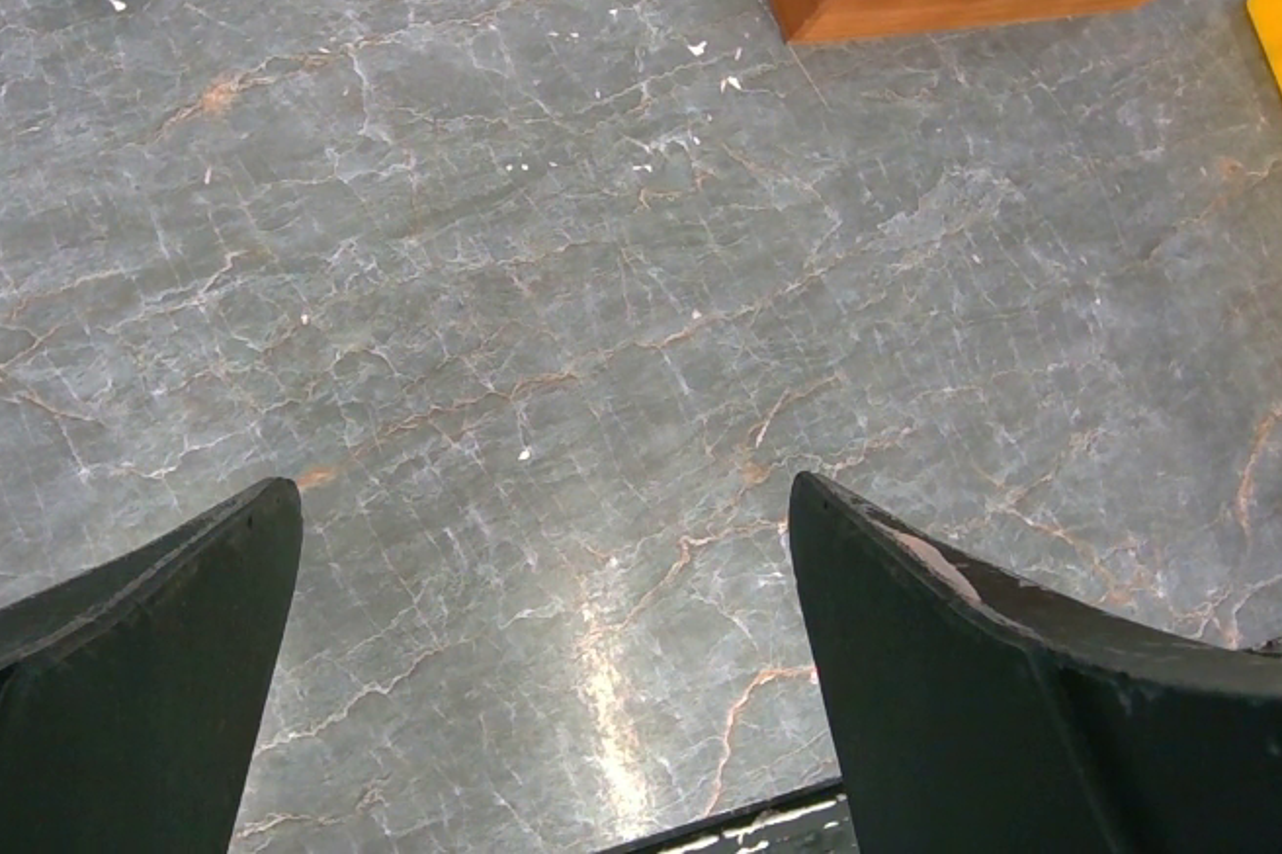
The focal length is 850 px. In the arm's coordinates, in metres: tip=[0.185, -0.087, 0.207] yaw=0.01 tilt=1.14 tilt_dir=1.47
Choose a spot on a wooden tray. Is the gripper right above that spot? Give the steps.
Wooden tray: at (835, 4)
Spot straight below the gripper: (424, 553)
Gap right in the image ≈ 0.189 m
Gap up in the image ≈ 0.262 m
Image right, in the arm's axes = (cos(yaw), sin(yaw)) = (cos(0.01), sin(0.01)) = (1.000, 0.010)
Image up, in the arm's axes = (-sin(yaw), cos(yaw)) = (-0.010, 1.000)
Move = gap right · image right + gap up · image up = 0.189 · (1.000, 0.010) + 0.262 · (-0.010, 1.000) = (0.186, 0.264) m
New position = tip + move = (0.185, -0.087) + (0.186, 0.264) = (0.371, 0.177) m
Length of the move = √(0.186² + 0.264²) = 0.323 m
Lined up (within 0.02 m)? 0.323 ≥ 0.02, so no
